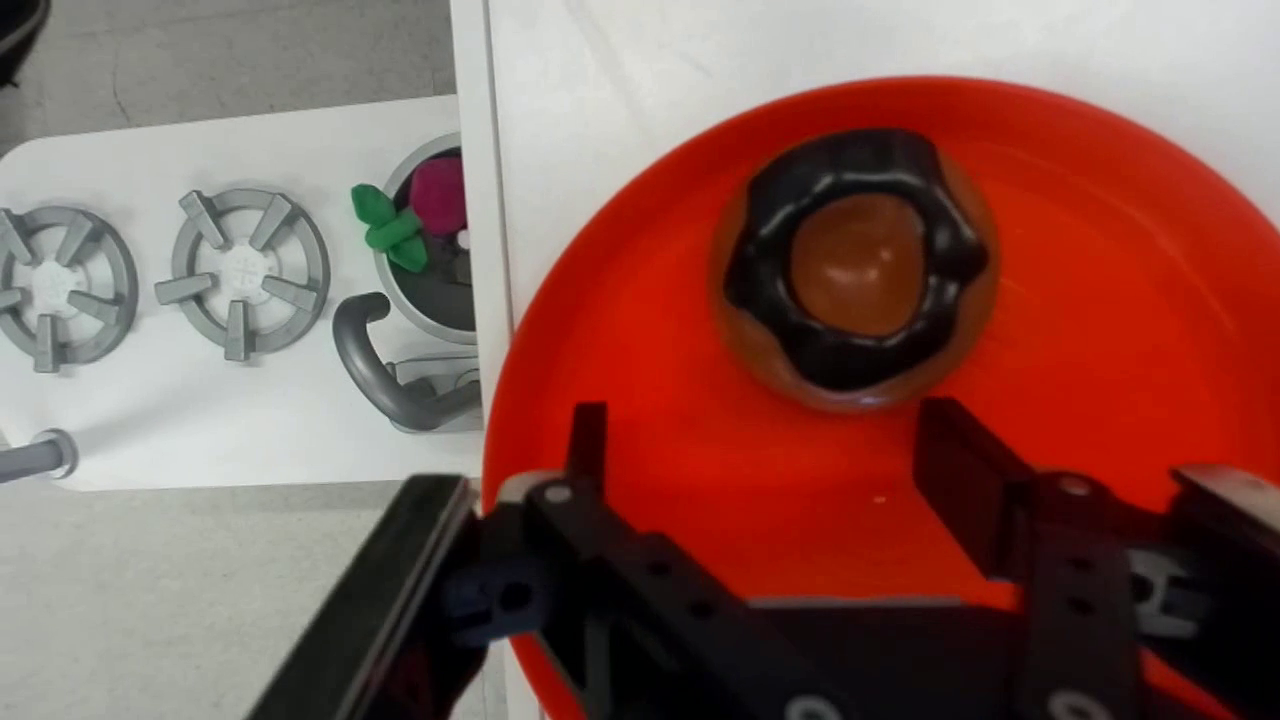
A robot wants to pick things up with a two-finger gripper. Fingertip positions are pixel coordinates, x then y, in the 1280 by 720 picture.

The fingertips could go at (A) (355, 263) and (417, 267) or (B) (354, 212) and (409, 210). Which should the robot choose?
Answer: B

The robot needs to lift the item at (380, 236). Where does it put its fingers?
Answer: [[348, 210], [414, 218]]

